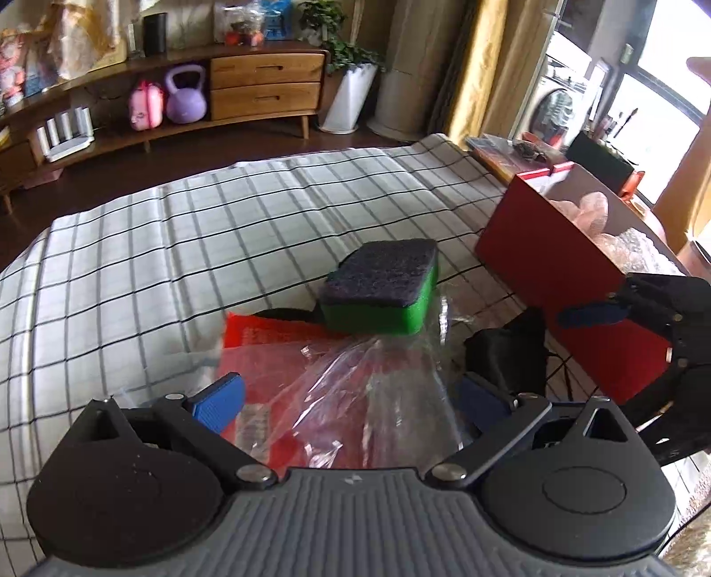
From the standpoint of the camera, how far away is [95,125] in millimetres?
1110

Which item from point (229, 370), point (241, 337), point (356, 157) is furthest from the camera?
point (356, 157)

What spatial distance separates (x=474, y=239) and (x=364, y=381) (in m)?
0.254

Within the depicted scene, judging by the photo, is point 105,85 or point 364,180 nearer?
point 364,180

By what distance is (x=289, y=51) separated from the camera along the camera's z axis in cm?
113.0

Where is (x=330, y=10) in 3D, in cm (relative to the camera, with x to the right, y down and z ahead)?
(-10.3, -133.5, 112.5)

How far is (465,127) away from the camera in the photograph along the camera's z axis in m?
1.494

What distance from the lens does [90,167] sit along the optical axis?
114.8cm

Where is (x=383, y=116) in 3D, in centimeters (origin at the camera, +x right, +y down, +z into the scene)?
(17.2, -99.7, 165.8)

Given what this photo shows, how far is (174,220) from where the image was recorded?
0.319m

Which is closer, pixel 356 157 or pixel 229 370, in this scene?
pixel 229 370

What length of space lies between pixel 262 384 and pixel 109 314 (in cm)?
16.6

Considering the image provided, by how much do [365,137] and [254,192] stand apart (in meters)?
1.495

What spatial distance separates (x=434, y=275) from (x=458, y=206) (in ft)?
0.675

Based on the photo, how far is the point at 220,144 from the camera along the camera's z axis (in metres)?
1.375

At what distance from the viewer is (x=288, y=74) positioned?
1.207 meters

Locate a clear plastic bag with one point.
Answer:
(356, 391)

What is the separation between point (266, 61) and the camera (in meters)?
1.115
